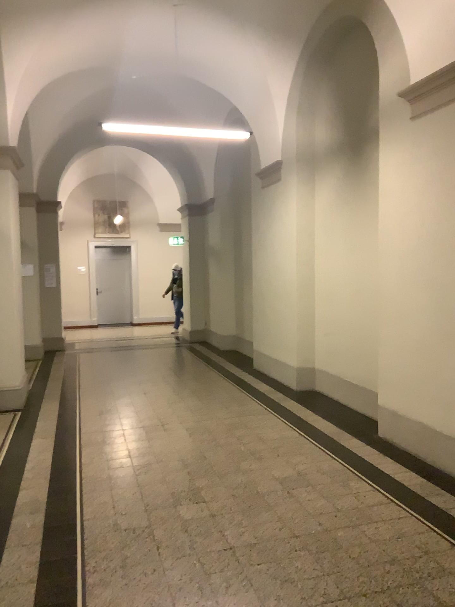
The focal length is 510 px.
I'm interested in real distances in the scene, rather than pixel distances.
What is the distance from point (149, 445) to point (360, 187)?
10.0 feet

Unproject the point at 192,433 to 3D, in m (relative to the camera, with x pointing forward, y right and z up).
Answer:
(4.80, -0.33, -1.30)

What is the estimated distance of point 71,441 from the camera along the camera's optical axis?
462 cm

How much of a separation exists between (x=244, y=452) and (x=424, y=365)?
165 centimetres

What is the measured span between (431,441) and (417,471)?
10.7 inches

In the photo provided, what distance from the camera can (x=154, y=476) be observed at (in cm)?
386

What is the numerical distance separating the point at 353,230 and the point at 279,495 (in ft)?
8.44

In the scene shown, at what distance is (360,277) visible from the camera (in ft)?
15.8

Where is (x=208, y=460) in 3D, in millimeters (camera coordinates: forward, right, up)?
(4156, -148, -1340)

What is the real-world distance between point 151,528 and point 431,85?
370 cm

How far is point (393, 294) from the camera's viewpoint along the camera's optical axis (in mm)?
4398

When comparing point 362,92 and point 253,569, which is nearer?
point 253,569

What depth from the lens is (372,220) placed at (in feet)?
15.2

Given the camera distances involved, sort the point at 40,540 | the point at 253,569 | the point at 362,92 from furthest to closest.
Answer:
the point at 362,92, the point at 40,540, the point at 253,569

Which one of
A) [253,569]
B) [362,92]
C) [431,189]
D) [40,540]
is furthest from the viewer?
[362,92]

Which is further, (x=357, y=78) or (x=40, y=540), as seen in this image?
(x=357, y=78)

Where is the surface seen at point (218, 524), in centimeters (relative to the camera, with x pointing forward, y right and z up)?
(313, -5, -141)

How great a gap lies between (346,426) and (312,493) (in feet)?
4.79

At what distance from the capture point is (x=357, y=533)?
3000 millimetres

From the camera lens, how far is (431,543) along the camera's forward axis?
2902mm

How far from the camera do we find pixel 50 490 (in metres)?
3.62

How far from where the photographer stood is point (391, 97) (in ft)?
14.5

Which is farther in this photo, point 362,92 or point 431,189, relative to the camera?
point 362,92
